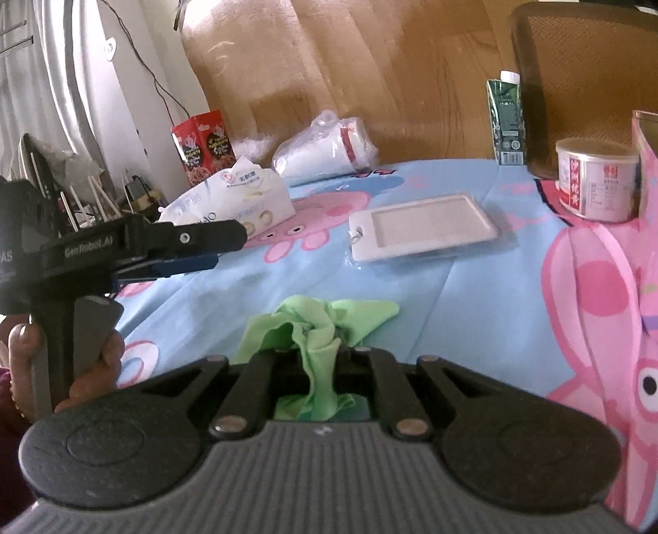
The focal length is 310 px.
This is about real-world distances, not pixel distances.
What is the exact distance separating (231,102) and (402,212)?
0.600 meters

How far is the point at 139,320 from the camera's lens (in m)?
0.266

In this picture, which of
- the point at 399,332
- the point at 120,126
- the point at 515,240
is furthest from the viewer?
the point at 120,126

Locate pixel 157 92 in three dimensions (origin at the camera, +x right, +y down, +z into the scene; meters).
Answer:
(-0.467, -0.489, 0.676)

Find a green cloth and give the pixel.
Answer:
[317,329]

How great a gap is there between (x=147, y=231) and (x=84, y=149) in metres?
1.205

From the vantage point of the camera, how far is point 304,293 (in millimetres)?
218

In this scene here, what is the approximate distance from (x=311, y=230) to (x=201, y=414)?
258mm

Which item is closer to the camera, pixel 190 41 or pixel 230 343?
pixel 230 343

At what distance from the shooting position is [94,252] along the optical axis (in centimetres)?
11.1

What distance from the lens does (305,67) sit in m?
0.499

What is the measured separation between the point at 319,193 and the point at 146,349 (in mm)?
294

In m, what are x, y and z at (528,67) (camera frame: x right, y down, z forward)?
(0.288, -0.277, 0.288)

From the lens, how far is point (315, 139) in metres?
0.461

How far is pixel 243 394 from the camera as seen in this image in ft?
0.224

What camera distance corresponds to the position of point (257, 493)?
0.125ft

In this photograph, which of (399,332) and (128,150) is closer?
(399,332)

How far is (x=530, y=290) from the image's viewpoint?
14.3 centimetres
